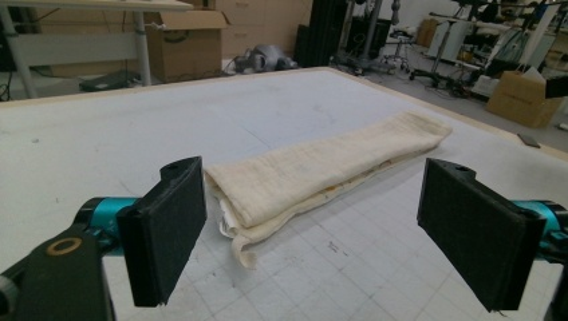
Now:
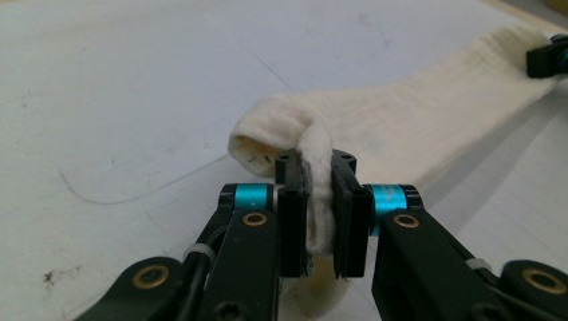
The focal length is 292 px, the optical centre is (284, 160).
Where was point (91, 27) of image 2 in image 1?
[134, 111]
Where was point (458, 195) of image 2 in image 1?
[377, 199]
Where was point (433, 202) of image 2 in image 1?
[359, 202]
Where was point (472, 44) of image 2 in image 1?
[388, 118]
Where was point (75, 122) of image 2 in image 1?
[127, 159]
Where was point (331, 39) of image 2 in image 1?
[296, 118]
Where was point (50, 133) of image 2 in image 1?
[112, 165]
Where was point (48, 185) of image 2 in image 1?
[113, 189]
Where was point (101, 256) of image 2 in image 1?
hidden
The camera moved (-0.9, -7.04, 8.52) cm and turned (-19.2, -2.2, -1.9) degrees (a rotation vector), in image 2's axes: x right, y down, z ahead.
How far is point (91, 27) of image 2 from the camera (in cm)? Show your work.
In image 1: (134, 111)
Lens distortion: small
Without the rotation = (134, 111) rotated by (19.2, 2.2, 1.9) degrees = (134, -3)
Disparity in x = 134 − 91 = 43 px
Pixels from centre = 134 − 284 = -150 px
Depth = (focal length × move right − pixels from centre × move ahead) / disparity = (292 × (-0.9) − (-150) × 8.52) / 43 = (-262.8 − (-1278)) / 43 = 1015.2 / 43 = 23.6 cm
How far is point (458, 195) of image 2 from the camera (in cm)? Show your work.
In image 1: (377, 199)
Lens distortion: small
Without the rotation = (377, 199) rotated by (19.2, 2.2, 1.9) degrees = (391, 103)
Disparity in y = 103 − 195 = -92 px
Pixels from centre = 103 − 160 = -57 px
Depth = (focal length × move down − pixels from centre × move ahead) / disparity = (292 × (-7.04) − (-57) × 8.52) / (-92) = (-2055.68 − (-485.64)) / (-92) = -1570.04 / (-92) = 17.1 cm
